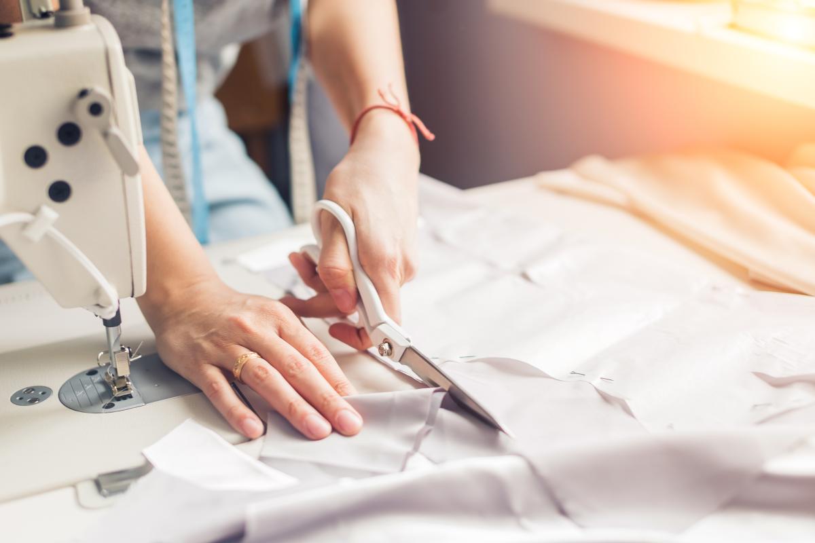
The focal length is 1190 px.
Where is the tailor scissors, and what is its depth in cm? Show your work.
Position in the image: (386, 325)
Endpoints: (312, 216), (508, 434)
Span in pixels = sqrt((508 - 312)^2 + (434 - 216)^2) = 293 px
Actual span: about 19.6 cm
Distance from the camera = focal length * actual span / span in pixels = 1190 * 19.6 / 293 = 79.6 cm
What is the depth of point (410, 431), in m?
0.740
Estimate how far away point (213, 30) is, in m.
1.129
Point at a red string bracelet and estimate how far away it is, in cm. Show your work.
Position in the image: (396, 110)
Endpoints: (366, 107), (435, 134)
Span in pixels = sqrt((435 - 366)^2 + (134 - 107)^2) = 74 px
Actual span: about 5.9 cm
Distance from the camera = focal length * actual span / span in pixels = 1190 * 5.9 / 74 = 94.9 cm
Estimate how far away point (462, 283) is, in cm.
92.5
